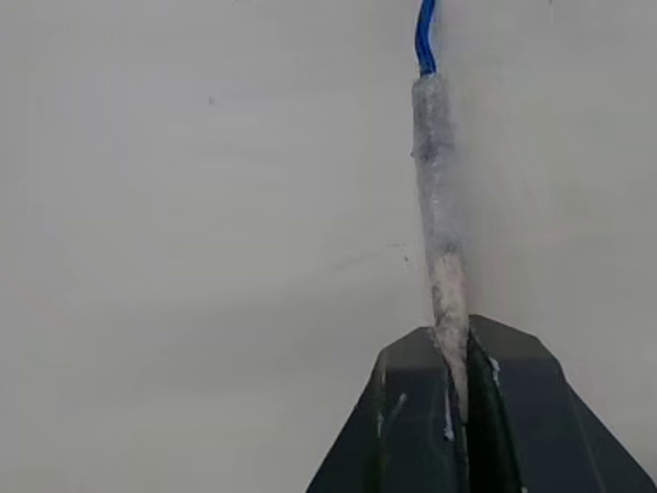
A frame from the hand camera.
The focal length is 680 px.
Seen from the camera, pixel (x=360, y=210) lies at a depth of 10.9 cm.
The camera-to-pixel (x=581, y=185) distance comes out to 10.5 cm.
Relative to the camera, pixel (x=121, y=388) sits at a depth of 10.2 cm.
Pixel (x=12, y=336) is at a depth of 10.8 cm.
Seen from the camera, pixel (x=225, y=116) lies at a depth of 12.1 cm.
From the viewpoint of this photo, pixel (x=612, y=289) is 9.7 cm away.
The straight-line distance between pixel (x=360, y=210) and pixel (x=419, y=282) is 1.6 cm.
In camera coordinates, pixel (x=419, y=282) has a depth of 10.2 cm.
